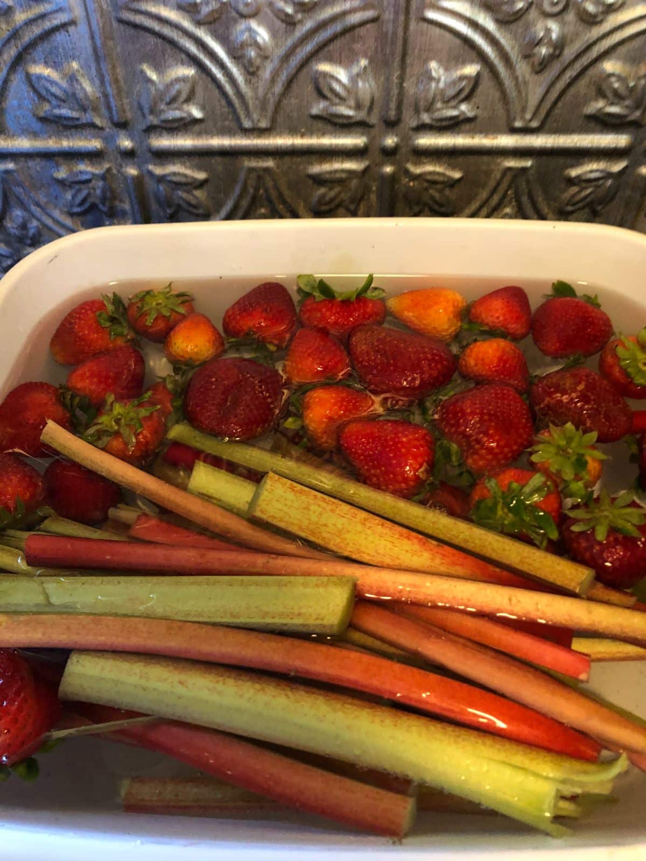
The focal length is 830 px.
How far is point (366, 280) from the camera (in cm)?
41.0
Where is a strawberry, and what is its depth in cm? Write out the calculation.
Position in the image: (400, 361)
Edges: (349, 348), (452, 374)
Apparent span = √((452 - 349)² + (374 - 348)²) = 106 px
Physical span ≈ 4.9 cm
Depth = focal length × physical span / apparent span = 830 × 4.9 / 106 = 38.4 cm
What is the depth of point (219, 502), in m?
0.347
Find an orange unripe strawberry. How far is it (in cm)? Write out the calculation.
Position in the image: (430, 311)
Edges: (386, 303), (461, 317)
Apparent span = √((461 - 386)² + (317 - 303)²) = 76 px
Physical span ≈ 3.7 cm
Depth = focal length × physical span / apparent span = 830 × 3.7 / 76 = 40.4 cm
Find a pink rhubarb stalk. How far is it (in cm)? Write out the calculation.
Position in the image: (271, 774)
Edges: (80, 707), (411, 823)
Apparent span = √((411 - 80)² + (823 - 707)²) = 351 px
Physical span ≈ 12.5 cm
Depth = focal length × physical span / apparent span = 830 × 12.5 / 351 = 29.6 cm
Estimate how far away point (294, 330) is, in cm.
40.6
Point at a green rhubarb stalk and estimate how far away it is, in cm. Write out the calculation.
Position in the image: (339, 729)
Edges: (68, 665), (606, 785)
Apparent span = √((606 - 68)² + (785 - 665)²) = 551 px
Physical span ≈ 19.3 cm
Depth = focal length × physical span / apparent span = 830 × 19.3 / 551 = 29.1 cm
